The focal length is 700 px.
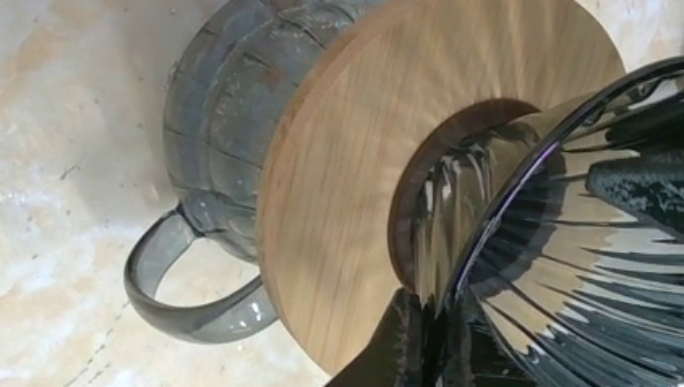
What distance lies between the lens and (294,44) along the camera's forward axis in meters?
0.220

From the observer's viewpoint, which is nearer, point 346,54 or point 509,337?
point 346,54

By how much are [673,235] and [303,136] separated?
0.300 feet

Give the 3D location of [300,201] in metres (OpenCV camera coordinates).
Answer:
(-0.009, 0.002, 0.161)

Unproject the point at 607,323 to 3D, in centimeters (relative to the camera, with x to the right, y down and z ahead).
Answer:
(7.4, 3.6, 18.8)

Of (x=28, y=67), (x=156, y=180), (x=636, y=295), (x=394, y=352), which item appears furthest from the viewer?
(x=156, y=180)

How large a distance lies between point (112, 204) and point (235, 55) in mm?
70

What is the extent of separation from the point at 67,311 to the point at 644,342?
19.4 centimetres

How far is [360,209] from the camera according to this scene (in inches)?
6.63

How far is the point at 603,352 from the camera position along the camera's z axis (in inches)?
7.38

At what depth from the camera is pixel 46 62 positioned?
0.228 meters

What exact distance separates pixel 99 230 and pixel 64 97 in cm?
4.8

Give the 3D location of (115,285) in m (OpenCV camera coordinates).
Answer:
(-0.080, 0.034, 0.264)

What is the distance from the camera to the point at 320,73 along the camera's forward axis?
15.6cm

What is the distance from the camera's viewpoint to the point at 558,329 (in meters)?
0.193

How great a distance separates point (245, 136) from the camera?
218mm

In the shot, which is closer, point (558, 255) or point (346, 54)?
point (346, 54)

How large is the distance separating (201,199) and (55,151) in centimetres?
4.7

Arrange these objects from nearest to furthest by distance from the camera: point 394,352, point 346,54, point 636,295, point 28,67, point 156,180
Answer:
point 394,352 < point 346,54 < point 636,295 < point 28,67 < point 156,180

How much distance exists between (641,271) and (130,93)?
17.1 cm

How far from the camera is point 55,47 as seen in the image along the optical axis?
228 mm

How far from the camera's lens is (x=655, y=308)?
18.2 centimetres

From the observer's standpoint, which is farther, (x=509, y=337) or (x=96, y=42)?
(x=96, y=42)
